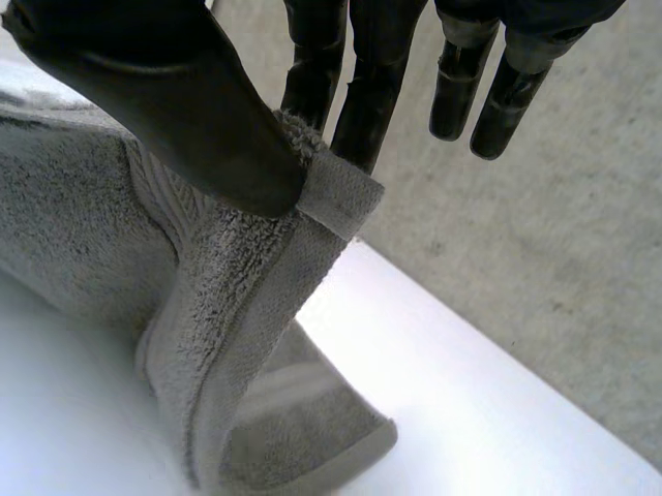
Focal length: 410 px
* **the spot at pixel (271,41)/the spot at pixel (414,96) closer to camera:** The spot at pixel (414,96)
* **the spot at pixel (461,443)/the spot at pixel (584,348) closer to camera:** The spot at pixel (461,443)
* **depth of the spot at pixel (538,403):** 550 millimetres
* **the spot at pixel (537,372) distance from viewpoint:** 619 millimetres
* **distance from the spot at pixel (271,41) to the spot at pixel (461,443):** 851 millimetres
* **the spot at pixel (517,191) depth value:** 624 millimetres
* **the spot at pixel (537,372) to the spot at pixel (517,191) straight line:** 279 millimetres
